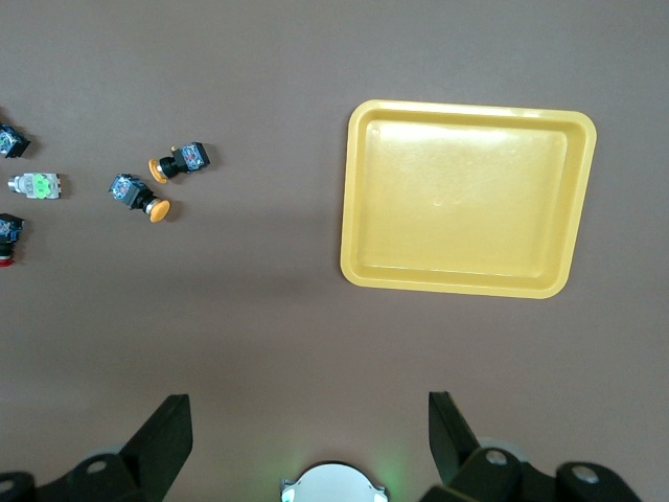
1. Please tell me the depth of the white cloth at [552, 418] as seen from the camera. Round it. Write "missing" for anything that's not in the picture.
missing
2. what is distance between pixel [70, 212] and pixel [127, 418]
Roughly is fine.
I'd say 369 millimeters.
